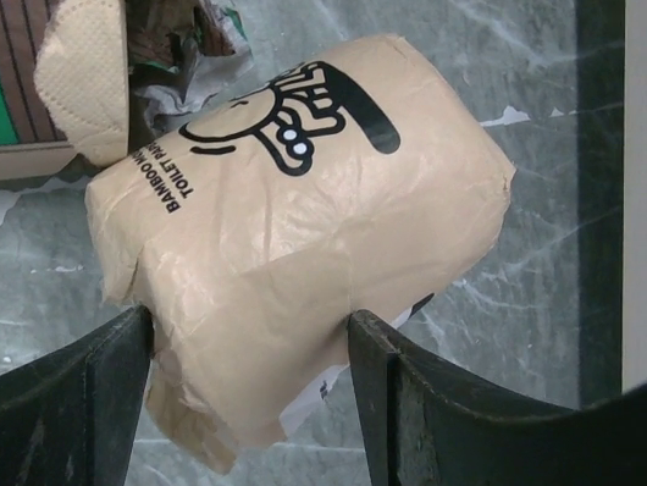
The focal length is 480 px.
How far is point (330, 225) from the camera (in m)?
0.135
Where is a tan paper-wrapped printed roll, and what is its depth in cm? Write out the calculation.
Pixel: (342, 188)
Endpoints: (156, 327), (486, 135)
Apparent size = √((486 - 156)² + (327 - 135)²) = 382 px
True size ≈ 11.7 cm
Distance = focal length · true size / apparent size = 480 · 11.7 / 382 = 14.7 cm
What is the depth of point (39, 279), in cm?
20.9
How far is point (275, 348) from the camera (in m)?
0.134
